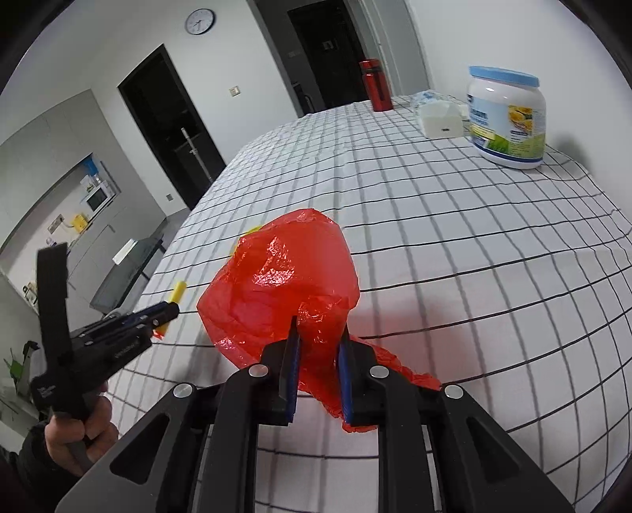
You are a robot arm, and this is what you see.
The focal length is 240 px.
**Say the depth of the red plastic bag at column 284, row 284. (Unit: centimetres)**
about 10.9 centimeters

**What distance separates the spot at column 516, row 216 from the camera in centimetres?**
about 20.7 centimeters

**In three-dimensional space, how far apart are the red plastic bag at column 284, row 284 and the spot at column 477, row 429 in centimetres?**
about 9.5 centimeters

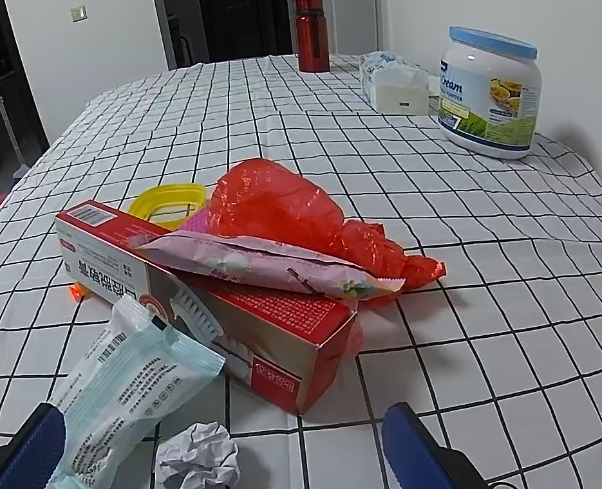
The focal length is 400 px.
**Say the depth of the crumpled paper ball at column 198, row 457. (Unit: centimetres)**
about 15.0 centimeters

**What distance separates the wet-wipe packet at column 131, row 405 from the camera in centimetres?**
about 16.2 centimeters

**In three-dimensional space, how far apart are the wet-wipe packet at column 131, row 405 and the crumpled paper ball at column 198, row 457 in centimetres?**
about 4.2 centimeters

